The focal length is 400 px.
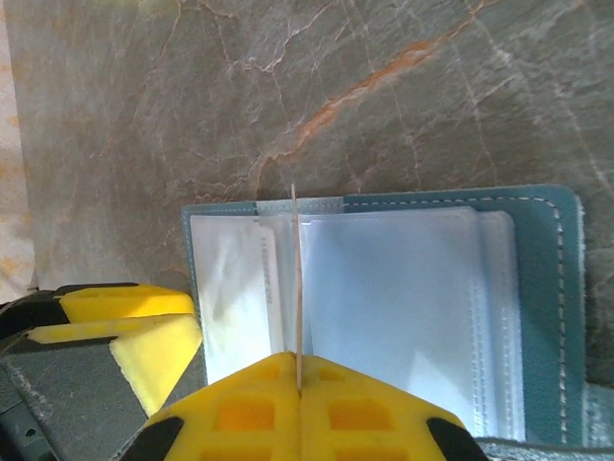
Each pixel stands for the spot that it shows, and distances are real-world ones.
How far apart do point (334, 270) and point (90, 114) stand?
0.846ft

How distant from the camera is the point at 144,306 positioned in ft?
0.636

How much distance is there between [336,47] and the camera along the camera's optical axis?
4.66 inches

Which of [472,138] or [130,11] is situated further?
[130,11]

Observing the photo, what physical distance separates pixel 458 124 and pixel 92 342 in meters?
0.142

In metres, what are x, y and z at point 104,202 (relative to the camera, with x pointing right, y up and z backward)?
(-0.149, 0.021, -0.290)

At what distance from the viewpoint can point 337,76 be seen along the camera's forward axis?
119 millimetres

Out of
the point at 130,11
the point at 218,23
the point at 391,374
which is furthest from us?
the point at 130,11

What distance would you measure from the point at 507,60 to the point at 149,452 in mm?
99

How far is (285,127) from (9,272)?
0.622 meters

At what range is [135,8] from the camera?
21.4 centimetres

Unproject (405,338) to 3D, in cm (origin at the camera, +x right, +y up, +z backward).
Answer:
(2.6, -2.8, -10.4)

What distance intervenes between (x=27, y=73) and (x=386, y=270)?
1.600ft

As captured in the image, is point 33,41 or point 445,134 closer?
point 445,134

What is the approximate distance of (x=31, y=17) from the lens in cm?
38.2

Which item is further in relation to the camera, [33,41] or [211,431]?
[33,41]

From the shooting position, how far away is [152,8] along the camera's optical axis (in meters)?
0.199

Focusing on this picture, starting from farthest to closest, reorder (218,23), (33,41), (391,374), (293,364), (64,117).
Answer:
(33,41)
(64,117)
(218,23)
(391,374)
(293,364)

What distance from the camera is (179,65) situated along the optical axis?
0.186 metres

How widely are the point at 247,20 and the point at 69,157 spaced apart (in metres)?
0.271

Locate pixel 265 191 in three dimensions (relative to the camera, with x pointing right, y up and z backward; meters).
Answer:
(-0.016, 0.015, -0.152)

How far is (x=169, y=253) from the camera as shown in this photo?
219 mm

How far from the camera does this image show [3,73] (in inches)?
21.47
